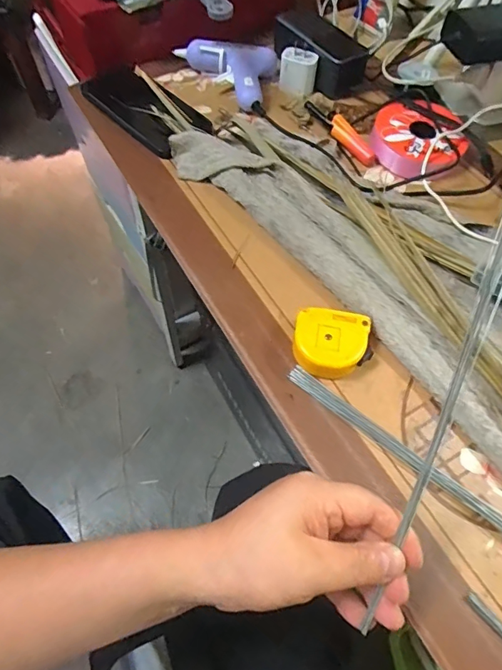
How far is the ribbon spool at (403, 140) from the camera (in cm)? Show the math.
Edge pixels: (370, 142), (468, 142)
Actual size ≈ 10.9 cm
Size in the image = 468 − 370 = 98 px
Focal length ≈ 460 px
Distance from the camera = focal length × actual size ÷ size in the image = 460 × 10.9 ÷ 98 = 51.2 cm
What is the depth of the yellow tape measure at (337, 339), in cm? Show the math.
Edge pixels: (292, 343), (369, 343)
Actual size ≈ 6.3 cm
Size in the image = 369 − 292 = 77 px
Distance from the camera = focal length × actual size ÷ size in the image = 460 × 6.3 ÷ 77 = 37.6 cm
